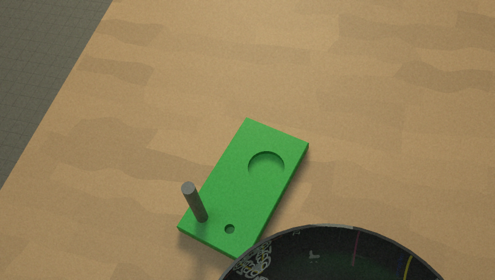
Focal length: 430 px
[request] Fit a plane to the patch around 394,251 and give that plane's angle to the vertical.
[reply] 15°
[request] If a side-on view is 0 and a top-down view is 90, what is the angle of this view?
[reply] 59°
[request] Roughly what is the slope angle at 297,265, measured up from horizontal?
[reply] 45°
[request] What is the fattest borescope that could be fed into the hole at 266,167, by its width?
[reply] 1.0 inches
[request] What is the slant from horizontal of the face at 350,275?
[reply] 42°
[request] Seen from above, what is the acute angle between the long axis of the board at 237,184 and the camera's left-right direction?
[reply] 61°
